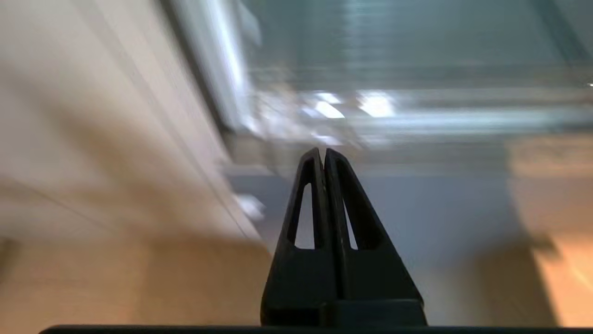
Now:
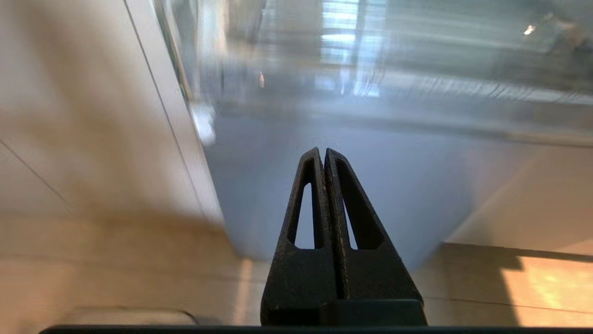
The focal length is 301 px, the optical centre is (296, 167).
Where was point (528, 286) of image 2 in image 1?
[567, 279]
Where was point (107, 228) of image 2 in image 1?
[157, 247]
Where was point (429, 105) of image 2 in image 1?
[475, 182]
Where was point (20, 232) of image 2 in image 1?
[84, 257]
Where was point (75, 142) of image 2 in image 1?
[122, 199]
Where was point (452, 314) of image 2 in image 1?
[489, 310]
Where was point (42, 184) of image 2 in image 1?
[97, 224]
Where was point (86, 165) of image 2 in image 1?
[134, 212]
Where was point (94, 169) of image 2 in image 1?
[142, 214]
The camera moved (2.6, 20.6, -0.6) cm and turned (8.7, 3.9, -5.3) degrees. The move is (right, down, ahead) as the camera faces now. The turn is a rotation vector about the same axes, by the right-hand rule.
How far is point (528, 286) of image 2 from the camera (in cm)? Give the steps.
Match in image 1: (567, 279)
Lens distortion: small
Without the rotation = (567, 279) rotated by (-8.7, -3.9, 5.3) degrees = (537, 351)
Shift in y = 351 - 286 = 65 px
Pixels from centre = 351 - 167 = 184 px
Depth = (focal length * move down - pixels from centre * move ahead) / shift = (301 * 20.6 - 184 * (-0.6)) / 65 = (6200.6 - (-110.4)) / 65 = 6311 / 65 = 97.1 cm
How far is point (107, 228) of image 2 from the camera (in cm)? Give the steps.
Match in image 1: (157, 247)
Lens distortion: small
Without the rotation = (157, 247) rotated by (-8.7, -3.9, 5.3) degrees = (113, 287)
Shift in y = 287 - 228 = 59 px
Pixels from centre = 287 - 167 = 120 px
Depth = (focal length * move down - pixels from centre * move ahead) / shift = (301 * 20.6 - 120 * (-0.6)) / 59 = (6200.6 - (-72)) / 59 = 6272.6 / 59 = 106.3 cm
